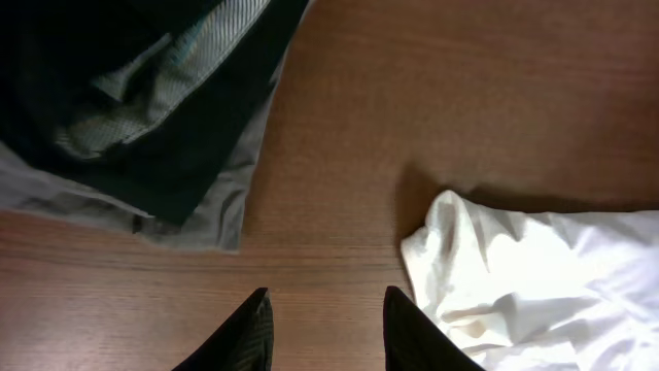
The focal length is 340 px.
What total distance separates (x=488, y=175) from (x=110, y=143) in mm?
257

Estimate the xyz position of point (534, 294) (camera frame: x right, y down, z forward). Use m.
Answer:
(0.175, 0.093, 0.285)

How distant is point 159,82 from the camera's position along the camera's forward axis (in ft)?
0.527

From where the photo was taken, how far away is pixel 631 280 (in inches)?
11.19

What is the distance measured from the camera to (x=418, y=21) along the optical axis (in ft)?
0.811

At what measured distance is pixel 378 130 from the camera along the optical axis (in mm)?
254

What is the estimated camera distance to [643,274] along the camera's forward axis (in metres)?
0.283

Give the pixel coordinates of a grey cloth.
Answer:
(199, 212)

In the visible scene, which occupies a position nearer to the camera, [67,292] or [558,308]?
[67,292]

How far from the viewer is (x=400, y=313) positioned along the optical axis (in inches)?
3.00

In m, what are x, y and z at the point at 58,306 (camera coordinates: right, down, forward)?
(-0.201, 0.088, 0.243)

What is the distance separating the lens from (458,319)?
0.918 ft

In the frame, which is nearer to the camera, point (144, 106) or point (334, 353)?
point (144, 106)

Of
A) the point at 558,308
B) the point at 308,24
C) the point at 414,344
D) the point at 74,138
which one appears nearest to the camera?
the point at 414,344

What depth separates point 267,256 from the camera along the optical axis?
256 millimetres

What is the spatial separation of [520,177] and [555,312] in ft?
0.414

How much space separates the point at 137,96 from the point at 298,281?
16.9cm

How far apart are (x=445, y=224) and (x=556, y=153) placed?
111 mm
